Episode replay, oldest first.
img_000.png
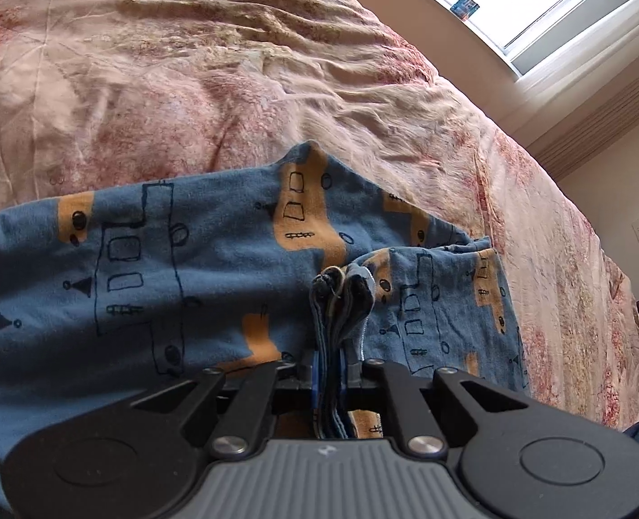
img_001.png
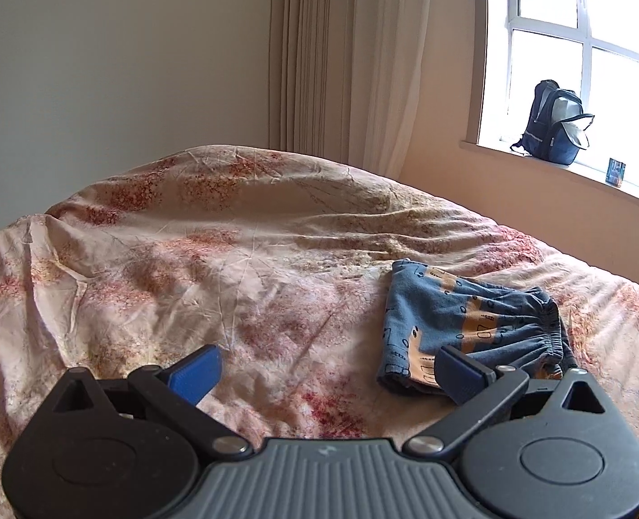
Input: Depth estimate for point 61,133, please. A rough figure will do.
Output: 46 inches
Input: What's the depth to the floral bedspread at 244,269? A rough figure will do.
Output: 17 inches
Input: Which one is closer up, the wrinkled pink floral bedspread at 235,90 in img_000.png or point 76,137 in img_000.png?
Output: point 76,137 in img_000.png
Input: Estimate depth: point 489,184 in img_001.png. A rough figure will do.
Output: 59 inches
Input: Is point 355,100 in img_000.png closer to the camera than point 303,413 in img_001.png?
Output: no
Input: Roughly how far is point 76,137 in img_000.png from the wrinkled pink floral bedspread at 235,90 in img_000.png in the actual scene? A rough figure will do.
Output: 4 inches
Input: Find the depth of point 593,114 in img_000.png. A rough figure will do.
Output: 45 inches
